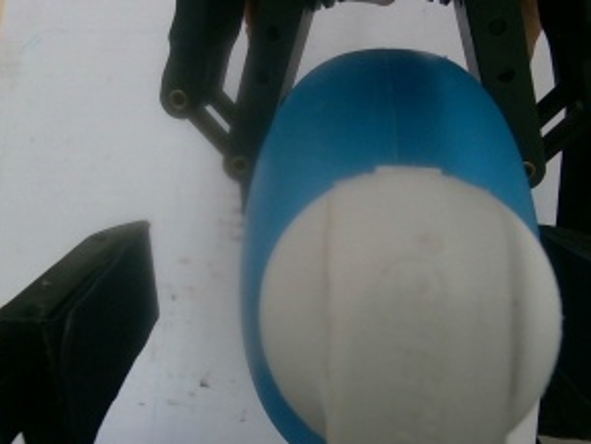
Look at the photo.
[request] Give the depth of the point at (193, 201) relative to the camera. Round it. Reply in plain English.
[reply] That's 0.38 metres.
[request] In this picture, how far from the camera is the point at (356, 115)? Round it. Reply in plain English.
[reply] I'd estimate 0.08 metres.
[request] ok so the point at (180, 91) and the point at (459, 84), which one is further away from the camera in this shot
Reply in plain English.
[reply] The point at (180, 91) sits farther back.
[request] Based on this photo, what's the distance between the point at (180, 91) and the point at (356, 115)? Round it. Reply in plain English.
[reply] 0.04 metres
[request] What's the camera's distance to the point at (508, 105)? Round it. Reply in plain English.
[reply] Around 0.09 metres.
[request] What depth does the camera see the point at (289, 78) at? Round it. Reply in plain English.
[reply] Roughly 0.10 metres.
